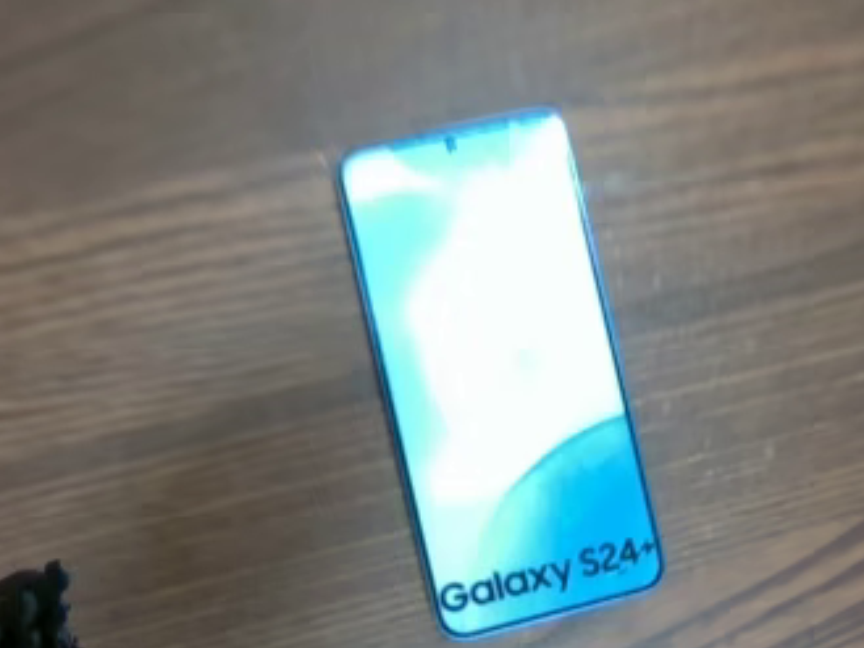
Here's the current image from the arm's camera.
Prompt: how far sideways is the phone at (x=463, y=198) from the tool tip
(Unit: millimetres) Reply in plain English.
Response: The left-right offset of the phone with respect to the end effector is 5 millimeters to the left.

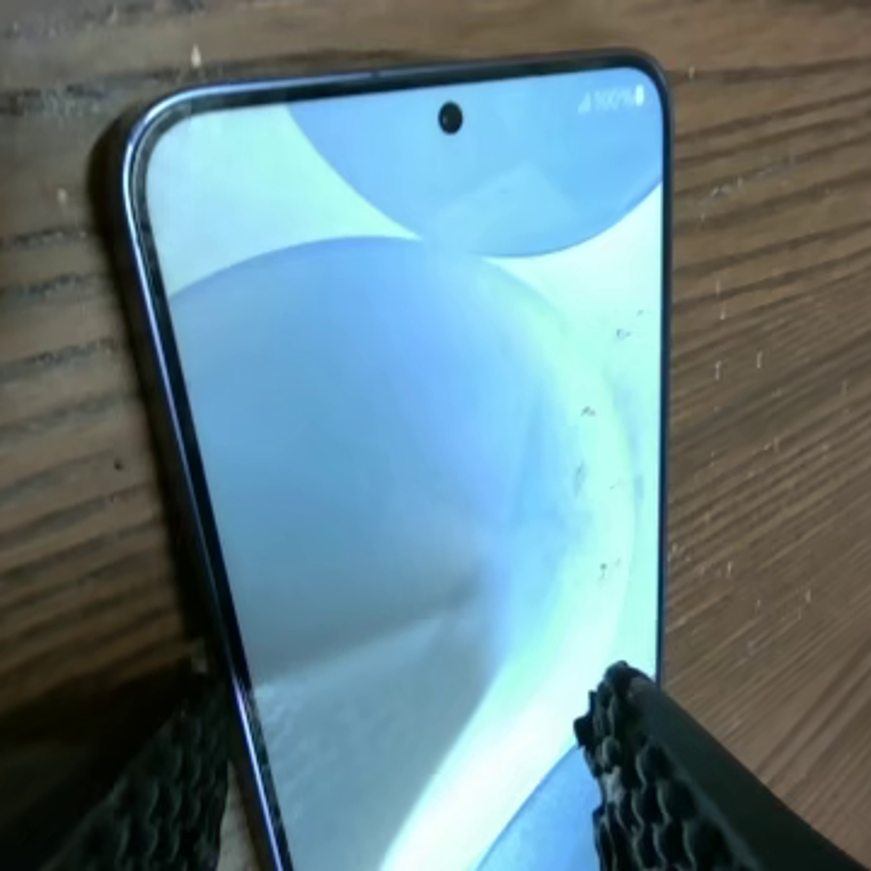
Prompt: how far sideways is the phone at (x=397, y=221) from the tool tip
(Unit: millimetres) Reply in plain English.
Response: The left-right offset of the phone with respect to the end effector is 2 millimeters to the right.

